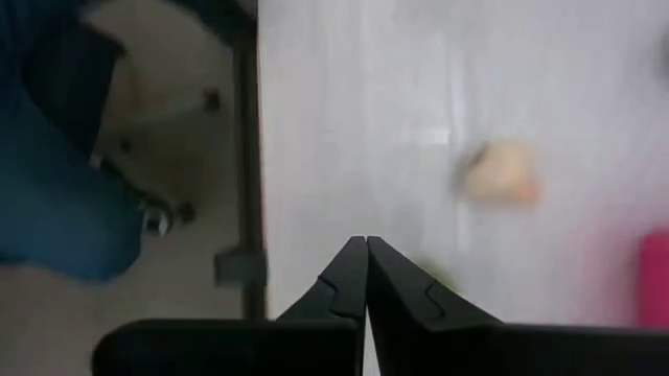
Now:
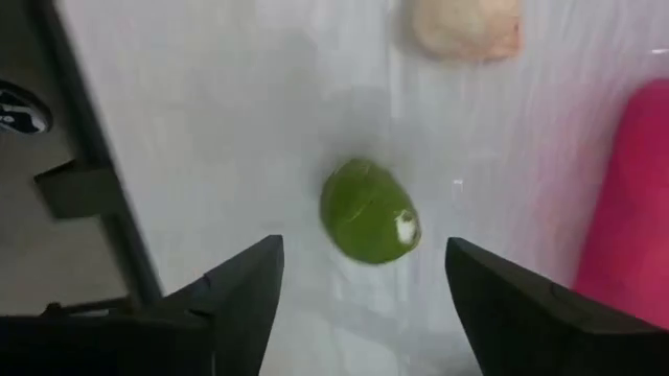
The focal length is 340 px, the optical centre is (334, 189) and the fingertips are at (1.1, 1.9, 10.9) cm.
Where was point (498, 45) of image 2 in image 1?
[521, 196]
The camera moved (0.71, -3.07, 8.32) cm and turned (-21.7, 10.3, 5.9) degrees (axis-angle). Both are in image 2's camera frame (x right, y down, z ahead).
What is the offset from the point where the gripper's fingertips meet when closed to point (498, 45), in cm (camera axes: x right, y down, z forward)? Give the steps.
Match in image 1: (521, 196)
Lens distortion: small
With the camera's turn undone = (521, 196) rotated by (21.7, -10.3, -5.9) degrees = (451, 50)
Disparity in x = 451 - 498 = -47 px
Pixels from centre = 451 - 334 = 117 px
Depth = (focal length × move right - pixels from centre × move ahead) / disparity = (340 × 0.71 - 117 × 8.32) / (-47) = (241.4 - 973.44) / (-47) = -732.04 / (-47) = 15.6 cm
Right of the camera = (x - centre x) × depth / focal length = (498 - 334) × 15.6 / 340 = 7.5 cm
Down from the camera = (y - centre y) × depth / focal length = (45 - 189) × 15.6 / 340 = -6.6 cm
From the fingertips = (right, down, depth) - fingertips = (7.5, -6.6, 15.6) - (1.1, 1.9, 10.9) = (6.4, -8.5, 4.7) cm
Would the fingertips close on that exact spot? no
